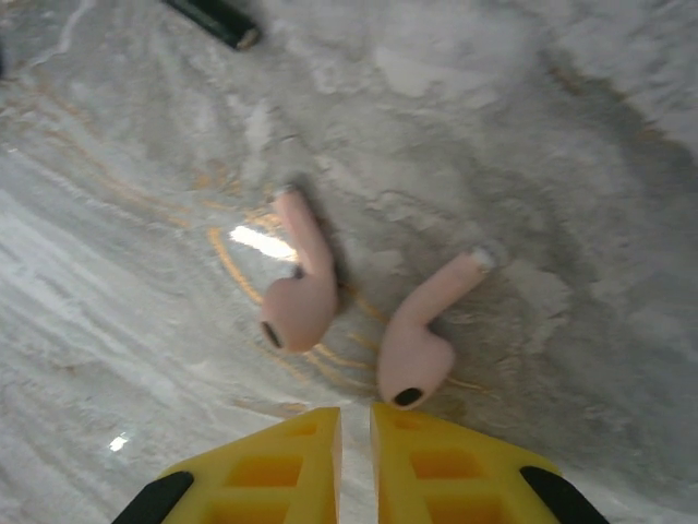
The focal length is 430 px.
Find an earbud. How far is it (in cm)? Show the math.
Location: (299, 305)
Opposite edges: (294, 352), (310, 210)
Apparent span = sqrt((310 - 294)^2 + (352 - 210)^2) = 143 px
True span: about 2.8 cm
Depth = focal length * true span / apparent span = 430 * 2.8 / 143 = 8.4 cm
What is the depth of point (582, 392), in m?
0.080
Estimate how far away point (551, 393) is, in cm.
8.2
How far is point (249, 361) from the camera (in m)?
0.108
